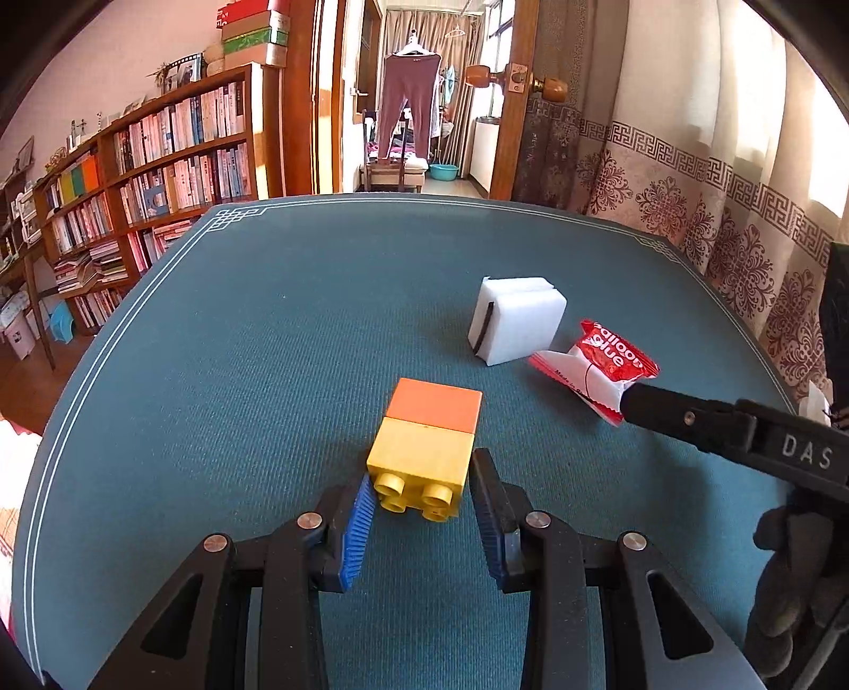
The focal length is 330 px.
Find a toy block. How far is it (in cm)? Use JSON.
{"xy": [440, 406], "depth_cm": 11.5}
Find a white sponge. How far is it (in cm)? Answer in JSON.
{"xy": [517, 317], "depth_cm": 17.7}
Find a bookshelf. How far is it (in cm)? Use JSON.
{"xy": [254, 149], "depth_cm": 78.1}
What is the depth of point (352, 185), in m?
2.527
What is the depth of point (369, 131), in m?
2.263
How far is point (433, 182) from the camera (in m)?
3.264
